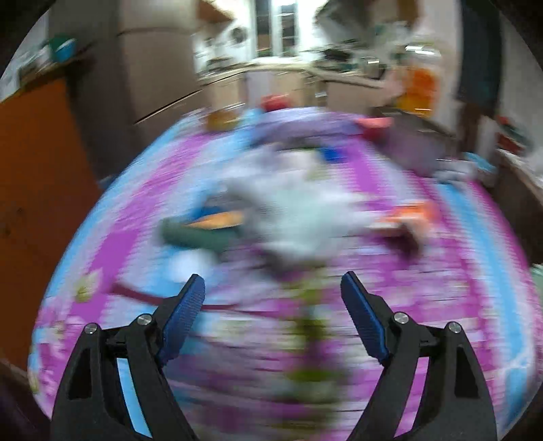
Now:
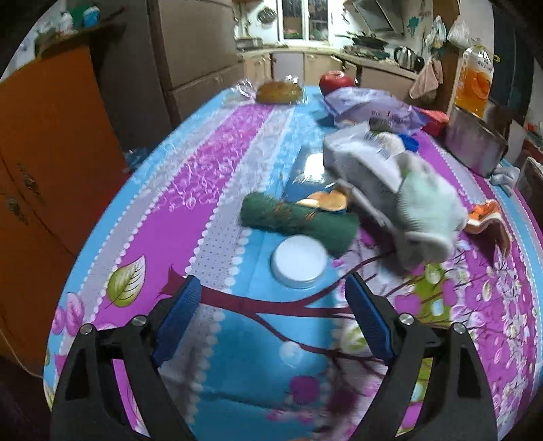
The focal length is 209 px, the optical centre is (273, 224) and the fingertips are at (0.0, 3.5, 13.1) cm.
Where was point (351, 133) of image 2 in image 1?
[255, 157]
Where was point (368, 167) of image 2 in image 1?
[243, 189]
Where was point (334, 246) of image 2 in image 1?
[218, 256]
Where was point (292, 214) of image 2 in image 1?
[190, 232]
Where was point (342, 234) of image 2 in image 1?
[222, 246]
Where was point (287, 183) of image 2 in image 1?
[203, 207]
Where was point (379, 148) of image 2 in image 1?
[270, 168]
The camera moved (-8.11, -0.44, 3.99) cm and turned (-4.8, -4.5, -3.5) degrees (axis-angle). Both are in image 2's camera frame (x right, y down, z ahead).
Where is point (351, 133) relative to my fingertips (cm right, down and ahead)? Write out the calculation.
Match in image 1: (255, 157)
Lens distortion: too large to triangulate
Estimated depth ≈ 16.8 cm
Right of the camera ≈ 7.1 cm
Down from the camera ≈ -8.3 cm
From the fingertips = (right, down, depth) - fingertips = (7.1, -8.3, 16.8) - (0.0, 3.5, 13.1) = (7.1, -11.8, 3.7) cm
Would closing now pinch that exact spot? no
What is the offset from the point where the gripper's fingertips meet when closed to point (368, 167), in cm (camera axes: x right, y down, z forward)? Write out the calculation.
Match in image 1: (243, 189)
Lens distortion: too large to triangulate
Estimated depth ≈ 15.0 cm
Right of the camera ≈ 7.6 cm
Down from the camera ≈ -4.5 cm
From the fingertips = (right, down, depth) - fingertips = (7.6, -4.5, 15.0) - (0.0, 3.5, 13.1) = (7.6, -8.0, 1.9) cm
Would closing now pinch that exact spot? no
